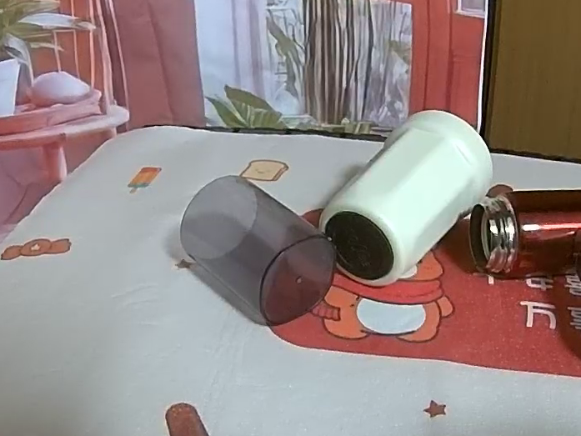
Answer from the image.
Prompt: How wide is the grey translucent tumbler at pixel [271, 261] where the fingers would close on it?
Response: My estimate is 6.8 cm.

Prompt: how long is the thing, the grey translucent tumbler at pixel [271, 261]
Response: It measures roughly 11.1 cm.

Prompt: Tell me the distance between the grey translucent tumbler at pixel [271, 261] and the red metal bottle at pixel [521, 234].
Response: 17.7 cm

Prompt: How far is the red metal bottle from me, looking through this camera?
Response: About 40.1 cm.

